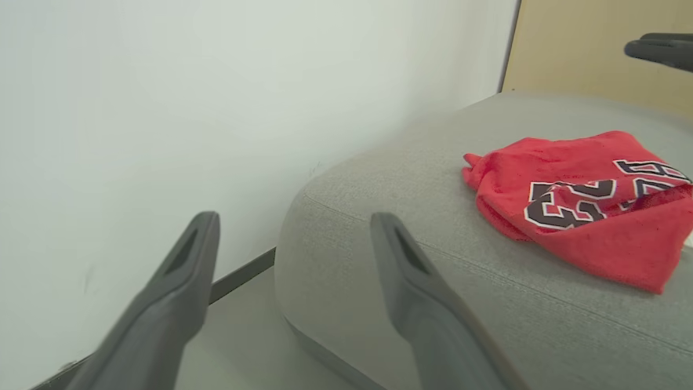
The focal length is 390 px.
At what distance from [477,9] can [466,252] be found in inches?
53.36

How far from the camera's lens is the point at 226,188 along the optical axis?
0.767m

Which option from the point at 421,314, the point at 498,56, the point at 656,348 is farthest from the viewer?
the point at 498,56

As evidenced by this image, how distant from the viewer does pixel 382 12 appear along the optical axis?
3.286 feet

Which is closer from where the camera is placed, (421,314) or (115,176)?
(421,314)

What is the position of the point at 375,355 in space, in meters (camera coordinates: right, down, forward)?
(0.037, 0.208, 0.520)

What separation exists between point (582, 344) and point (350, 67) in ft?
2.536

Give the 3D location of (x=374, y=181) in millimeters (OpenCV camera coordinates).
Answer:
(39, -19, 552)

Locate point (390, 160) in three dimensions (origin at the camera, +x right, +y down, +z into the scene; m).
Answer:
(0.068, -0.053, 0.602)

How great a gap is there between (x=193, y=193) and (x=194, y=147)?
0.293ft

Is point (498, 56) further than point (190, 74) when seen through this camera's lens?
Yes

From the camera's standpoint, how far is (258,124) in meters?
0.778

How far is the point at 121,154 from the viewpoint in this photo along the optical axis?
56.1cm

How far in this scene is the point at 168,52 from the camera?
1.861ft

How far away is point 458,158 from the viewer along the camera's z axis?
23.47 inches

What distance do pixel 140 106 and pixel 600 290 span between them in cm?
62.8

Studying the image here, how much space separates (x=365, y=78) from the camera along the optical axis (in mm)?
1040

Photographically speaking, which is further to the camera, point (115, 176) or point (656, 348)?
point (115, 176)

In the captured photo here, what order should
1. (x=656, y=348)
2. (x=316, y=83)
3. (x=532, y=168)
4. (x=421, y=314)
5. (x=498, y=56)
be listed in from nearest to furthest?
(x=421, y=314)
(x=656, y=348)
(x=532, y=168)
(x=316, y=83)
(x=498, y=56)

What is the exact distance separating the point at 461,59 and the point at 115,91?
1334 mm

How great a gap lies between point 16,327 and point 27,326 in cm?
1.6

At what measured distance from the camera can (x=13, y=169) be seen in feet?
1.472

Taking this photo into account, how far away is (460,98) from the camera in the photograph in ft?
5.501
